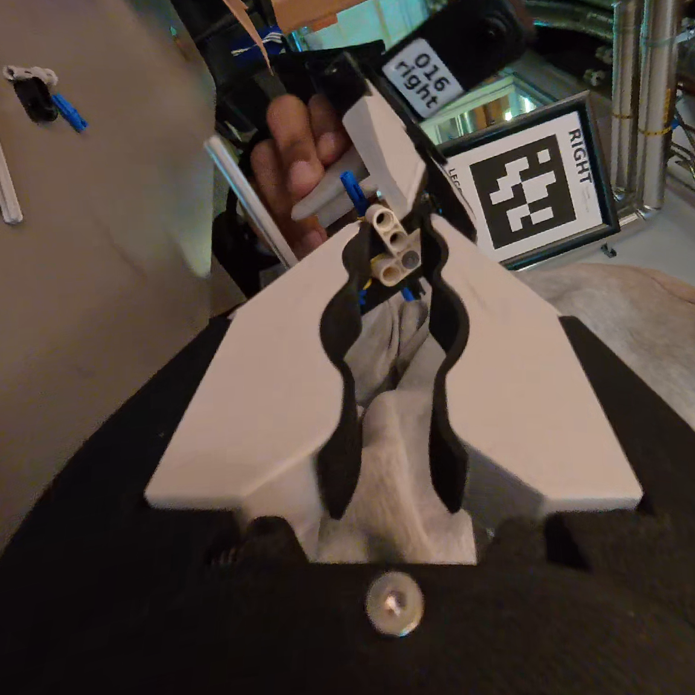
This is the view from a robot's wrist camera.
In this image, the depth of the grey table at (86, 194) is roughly 8.1 inches.
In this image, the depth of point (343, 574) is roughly 2.3 inches.
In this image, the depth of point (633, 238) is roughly 115.8 inches.
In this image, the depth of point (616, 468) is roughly 2.6 inches.
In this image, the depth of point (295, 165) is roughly 8.1 inches.
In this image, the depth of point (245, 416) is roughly 3.1 inches.
